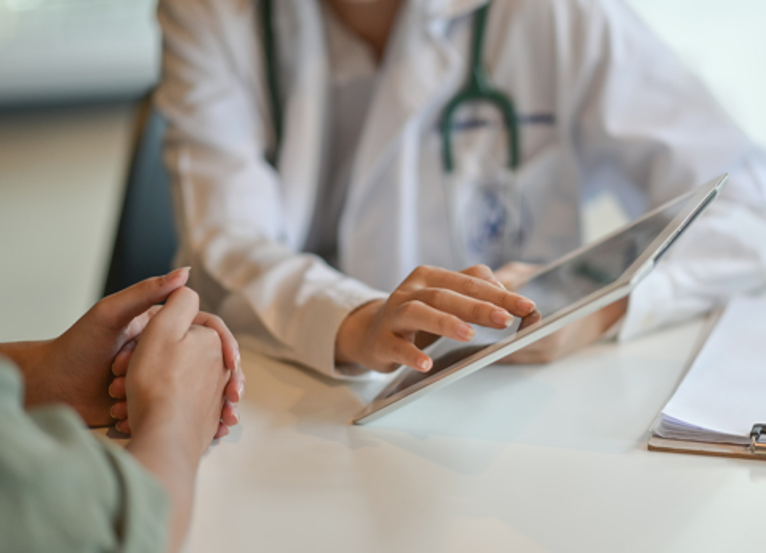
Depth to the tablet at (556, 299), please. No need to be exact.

around 73 cm

